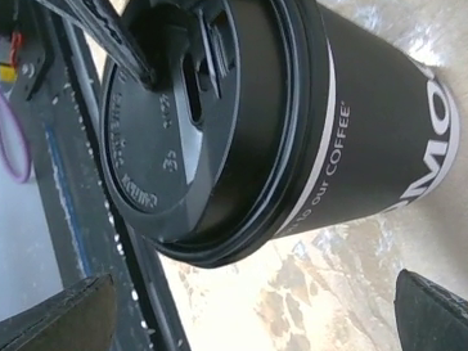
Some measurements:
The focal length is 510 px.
gripper lateral delta to the cup near (283, 124) = Right: 0.7 cm.
the cup near (283, 124) depth from viewpoint = 12.0 cm.
L/R of the lid near (189, 143) w.r.t. gripper = Left.
depth at the lid near (189, 143) = 13.6 cm.
